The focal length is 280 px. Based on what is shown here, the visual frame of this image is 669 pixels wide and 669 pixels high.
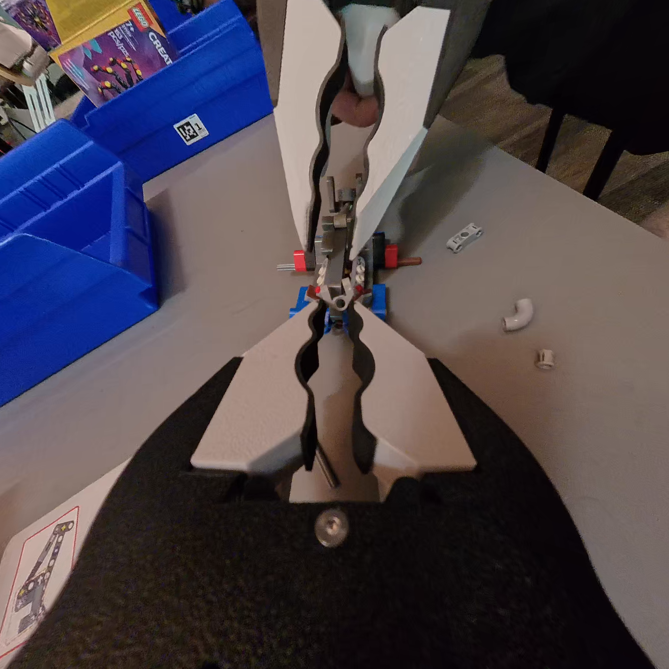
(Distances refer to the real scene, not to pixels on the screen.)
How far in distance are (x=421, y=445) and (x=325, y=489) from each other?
99 mm

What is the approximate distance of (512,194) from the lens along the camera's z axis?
19.3cm

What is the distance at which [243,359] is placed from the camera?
96mm

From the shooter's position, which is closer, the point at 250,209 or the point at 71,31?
the point at 250,209

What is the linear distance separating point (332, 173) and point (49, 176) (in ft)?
1.006

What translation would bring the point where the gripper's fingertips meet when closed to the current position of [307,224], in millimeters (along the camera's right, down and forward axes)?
(-14, -41, -12)

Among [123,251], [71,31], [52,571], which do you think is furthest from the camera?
[71,31]

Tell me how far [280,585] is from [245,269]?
0.236m

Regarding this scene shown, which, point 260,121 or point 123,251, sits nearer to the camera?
point 123,251

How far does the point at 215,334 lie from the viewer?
22.3 cm

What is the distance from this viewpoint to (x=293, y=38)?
0.120 m

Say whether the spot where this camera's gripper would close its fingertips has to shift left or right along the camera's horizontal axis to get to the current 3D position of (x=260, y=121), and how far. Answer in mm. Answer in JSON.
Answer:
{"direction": "left", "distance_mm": 118}

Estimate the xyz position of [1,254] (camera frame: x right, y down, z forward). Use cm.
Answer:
(-20.1, -4.9, 16.9)

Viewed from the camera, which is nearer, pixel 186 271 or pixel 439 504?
pixel 439 504

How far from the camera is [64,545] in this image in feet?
0.576

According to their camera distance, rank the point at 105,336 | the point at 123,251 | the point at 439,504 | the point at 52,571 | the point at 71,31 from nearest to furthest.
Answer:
the point at 439,504
the point at 52,571
the point at 123,251
the point at 105,336
the point at 71,31

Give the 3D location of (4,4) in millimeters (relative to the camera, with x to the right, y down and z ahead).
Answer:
(-367, -368, 312)

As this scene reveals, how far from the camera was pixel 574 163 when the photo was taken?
1.081 metres

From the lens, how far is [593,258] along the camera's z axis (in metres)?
0.157

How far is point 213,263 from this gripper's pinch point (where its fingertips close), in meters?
0.170

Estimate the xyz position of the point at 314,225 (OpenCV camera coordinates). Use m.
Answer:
(-0.010, -0.056, 0.145)

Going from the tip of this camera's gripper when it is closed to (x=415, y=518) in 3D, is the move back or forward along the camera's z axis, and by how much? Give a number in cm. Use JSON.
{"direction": "back", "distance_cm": 10.2}

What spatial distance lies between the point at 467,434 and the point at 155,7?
4.829 feet

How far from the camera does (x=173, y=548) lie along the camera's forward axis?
0.155 ft

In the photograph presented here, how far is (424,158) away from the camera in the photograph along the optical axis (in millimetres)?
239

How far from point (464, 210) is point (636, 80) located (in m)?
0.113

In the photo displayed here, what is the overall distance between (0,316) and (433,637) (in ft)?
0.995
